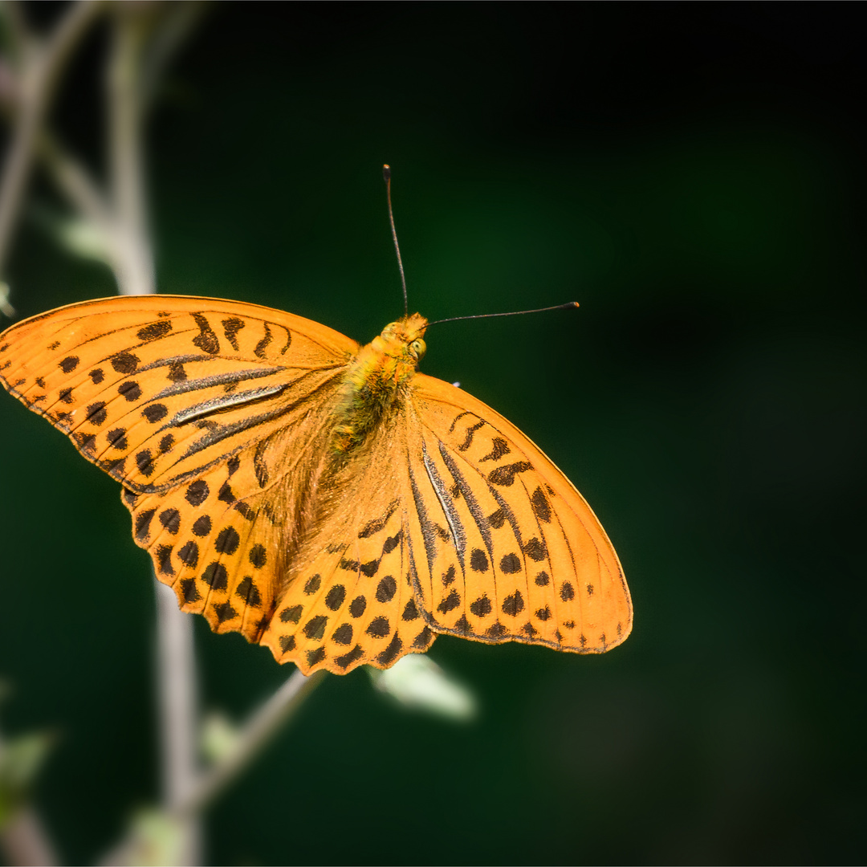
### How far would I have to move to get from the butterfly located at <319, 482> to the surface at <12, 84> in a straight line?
roughly 6.0 centimetres

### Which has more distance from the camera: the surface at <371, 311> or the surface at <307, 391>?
the surface at <371, 311>

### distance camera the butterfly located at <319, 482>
roughly 14.2 centimetres

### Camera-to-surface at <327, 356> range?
roughly 14.8 centimetres

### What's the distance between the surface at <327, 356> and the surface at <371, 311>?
roughly 4.0 centimetres

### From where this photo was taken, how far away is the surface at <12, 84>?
roughly 15.9 centimetres

